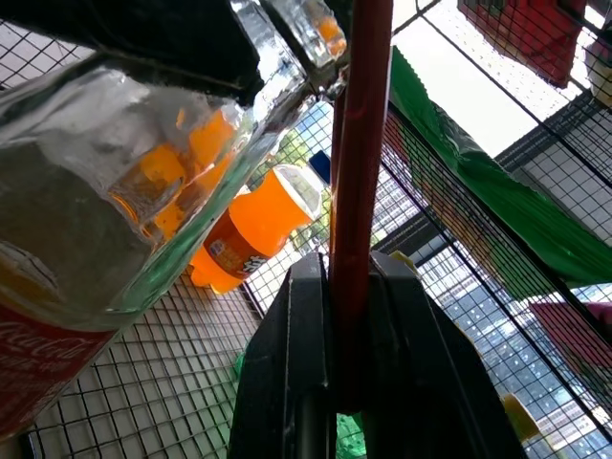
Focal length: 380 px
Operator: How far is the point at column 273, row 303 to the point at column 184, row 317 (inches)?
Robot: approx. 11.1 inches
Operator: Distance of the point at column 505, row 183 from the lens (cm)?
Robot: approx. 17.1 centimetres
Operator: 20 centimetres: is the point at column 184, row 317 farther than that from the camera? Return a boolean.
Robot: true
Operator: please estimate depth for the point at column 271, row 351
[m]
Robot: approx. 0.063 metres
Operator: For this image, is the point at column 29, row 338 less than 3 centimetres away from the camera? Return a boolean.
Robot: false
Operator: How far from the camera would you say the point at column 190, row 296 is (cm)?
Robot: approx. 36.2 centimetres
